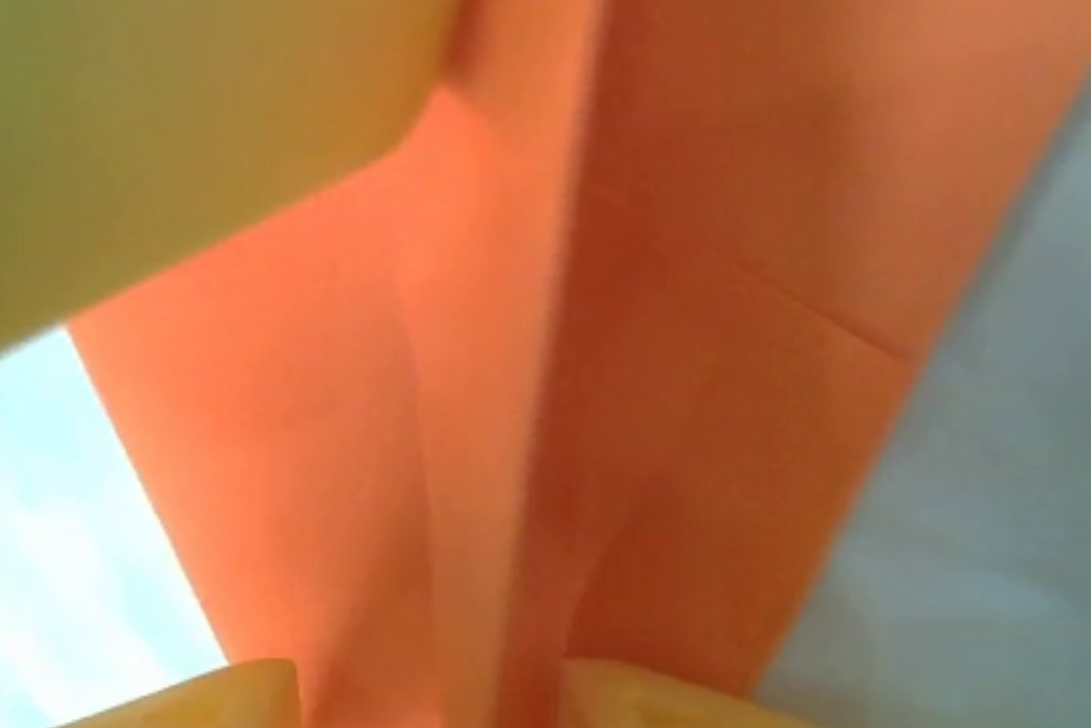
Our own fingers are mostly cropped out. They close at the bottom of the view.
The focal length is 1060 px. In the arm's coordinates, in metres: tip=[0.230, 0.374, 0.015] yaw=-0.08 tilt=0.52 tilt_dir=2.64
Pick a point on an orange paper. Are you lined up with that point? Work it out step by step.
Orange paper: pixel (541, 394)
Going straight down, the gripper lands at: (447, 691)
Offset right in the image ≈ 0.009 m
Offset up in the image ≈ 0.030 m
Image right, in the arm's axes = (cos(yaw), sin(yaw)) = (cos(-0.08), sin(-0.08)) = (0.997, -0.080)
Image up, in the arm's axes = (-sin(yaw), cos(yaw)) = (0.080, 0.997)
Move = offset right · image right + offset up · image up = 0.009 · (0.997, -0.080) + 0.030 · (0.080, 0.997) = (0.011, 0.029) m
New position = tip + move = (0.230, 0.374) + (0.011, 0.029) = (0.241, 0.403) m
Distance to move = √(0.011² + 0.029²) = 0.031 m
Lined up (within 0.02 m)? 0.031 ≥ 0.02, so no
